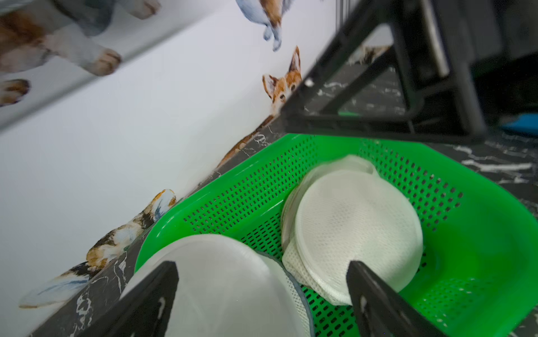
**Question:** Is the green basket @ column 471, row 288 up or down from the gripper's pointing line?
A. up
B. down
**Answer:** B

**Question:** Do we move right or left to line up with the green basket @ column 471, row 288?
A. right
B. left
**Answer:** A

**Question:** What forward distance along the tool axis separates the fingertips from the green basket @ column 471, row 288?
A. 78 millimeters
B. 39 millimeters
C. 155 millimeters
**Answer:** B

